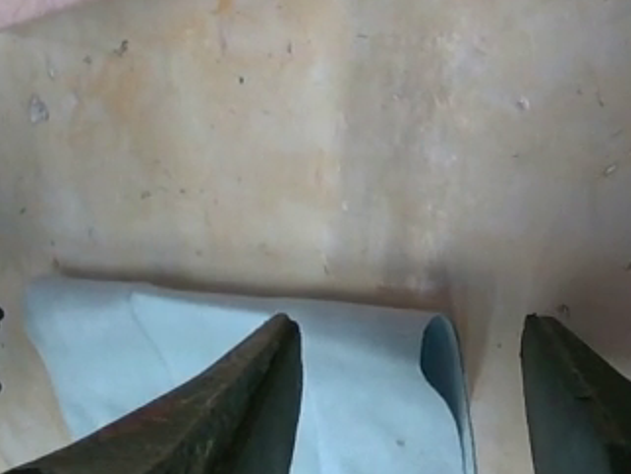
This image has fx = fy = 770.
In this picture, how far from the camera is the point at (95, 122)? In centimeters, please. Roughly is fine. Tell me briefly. That's 22 centimeters.
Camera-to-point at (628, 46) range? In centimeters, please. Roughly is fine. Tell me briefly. The point at (628, 46) sits about 12 centimeters away.
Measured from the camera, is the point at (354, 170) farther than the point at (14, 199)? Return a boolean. False
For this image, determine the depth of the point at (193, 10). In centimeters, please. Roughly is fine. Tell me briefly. It's roughly 19 centimeters from the lens.
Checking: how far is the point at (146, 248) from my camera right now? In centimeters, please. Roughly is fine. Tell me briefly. Depth: 22 centimeters.
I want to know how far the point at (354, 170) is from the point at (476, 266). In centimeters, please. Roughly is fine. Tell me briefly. I get 3 centimeters.
